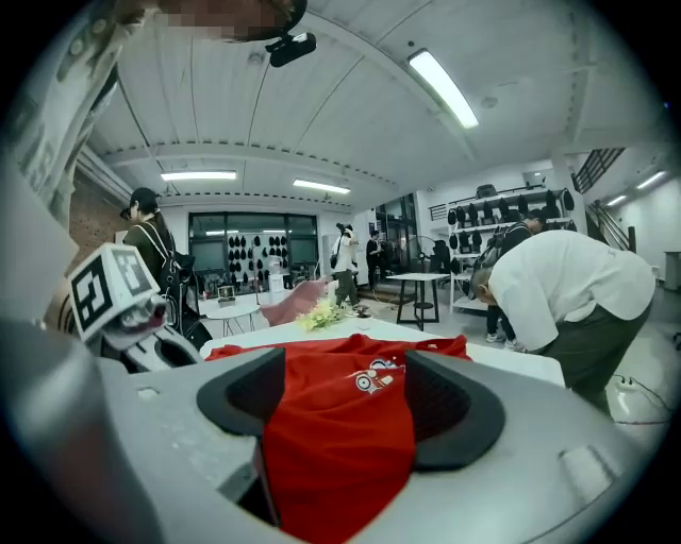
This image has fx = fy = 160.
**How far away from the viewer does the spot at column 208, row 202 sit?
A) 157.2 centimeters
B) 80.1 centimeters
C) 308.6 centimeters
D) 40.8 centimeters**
C) 308.6 centimeters

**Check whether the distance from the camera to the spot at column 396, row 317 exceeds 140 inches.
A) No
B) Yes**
A) No

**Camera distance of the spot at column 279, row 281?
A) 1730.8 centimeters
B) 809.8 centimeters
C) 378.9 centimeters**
C) 378.9 centimeters

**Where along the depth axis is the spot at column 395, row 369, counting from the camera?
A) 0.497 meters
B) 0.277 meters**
B) 0.277 meters

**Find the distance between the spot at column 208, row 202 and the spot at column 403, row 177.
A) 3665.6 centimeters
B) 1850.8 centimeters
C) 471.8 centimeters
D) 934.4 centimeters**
C) 471.8 centimeters

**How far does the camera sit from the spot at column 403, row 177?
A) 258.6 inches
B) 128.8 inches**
B) 128.8 inches

